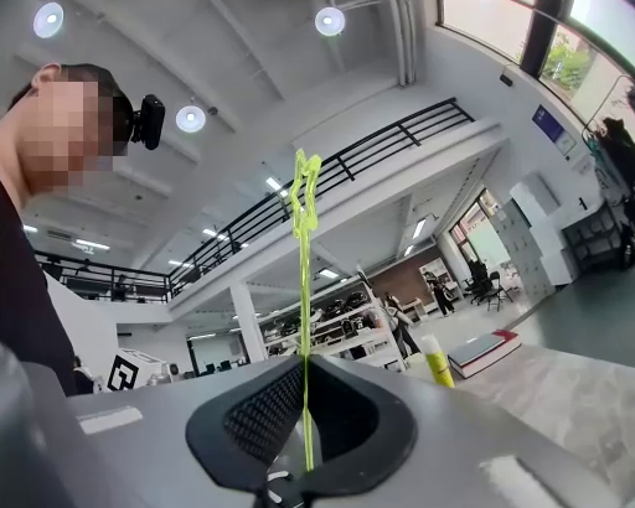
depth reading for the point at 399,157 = 2.59 metres
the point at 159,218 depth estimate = 5.12 metres
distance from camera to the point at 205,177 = 4.60 metres
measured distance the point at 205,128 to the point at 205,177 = 1.36 metres
